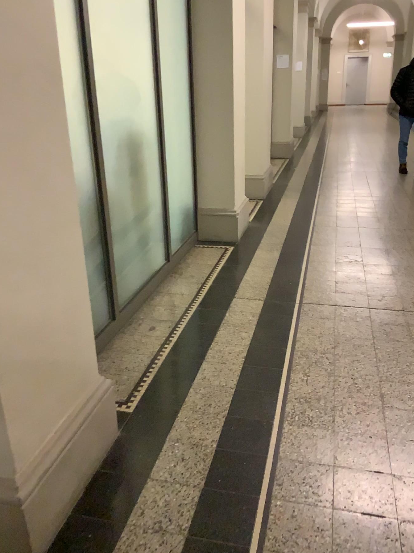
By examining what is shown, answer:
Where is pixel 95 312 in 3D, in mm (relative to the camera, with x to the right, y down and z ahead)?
(-596, 192, 2650)

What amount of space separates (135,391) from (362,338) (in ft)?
4.15

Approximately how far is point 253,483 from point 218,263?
7.62 feet

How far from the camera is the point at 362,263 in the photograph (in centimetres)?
379

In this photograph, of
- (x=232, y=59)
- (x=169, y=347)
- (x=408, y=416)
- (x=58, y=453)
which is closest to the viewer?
(x=58, y=453)

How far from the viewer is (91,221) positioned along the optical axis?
95.6 inches

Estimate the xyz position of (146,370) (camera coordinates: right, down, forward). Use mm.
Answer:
(-297, 462, 2447)

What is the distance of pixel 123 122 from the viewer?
2.75 metres

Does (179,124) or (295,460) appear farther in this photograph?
(179,124)

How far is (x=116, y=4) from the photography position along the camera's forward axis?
8.39 feet

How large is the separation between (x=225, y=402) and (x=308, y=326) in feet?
2.90

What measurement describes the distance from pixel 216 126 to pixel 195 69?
49 centimetres

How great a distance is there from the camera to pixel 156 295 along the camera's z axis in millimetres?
3304

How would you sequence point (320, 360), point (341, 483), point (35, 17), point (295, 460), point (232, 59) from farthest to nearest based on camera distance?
1. point (232, 59)
2. point (320, 360)
3. point (295, 460)
4. point (341, 483)
5. point (35, 17)

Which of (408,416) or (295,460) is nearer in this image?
(295,460)

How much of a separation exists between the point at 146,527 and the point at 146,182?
2.13 m

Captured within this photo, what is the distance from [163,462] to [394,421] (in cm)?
95

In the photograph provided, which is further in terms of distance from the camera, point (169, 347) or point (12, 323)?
point (169, 347)

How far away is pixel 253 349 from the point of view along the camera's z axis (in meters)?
2.63

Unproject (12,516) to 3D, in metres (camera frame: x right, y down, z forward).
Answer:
(-0.56, 0.69, 1.44)

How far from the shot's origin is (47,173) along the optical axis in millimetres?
1452

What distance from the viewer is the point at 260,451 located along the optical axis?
190 centimetres

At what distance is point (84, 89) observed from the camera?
2.19 metres
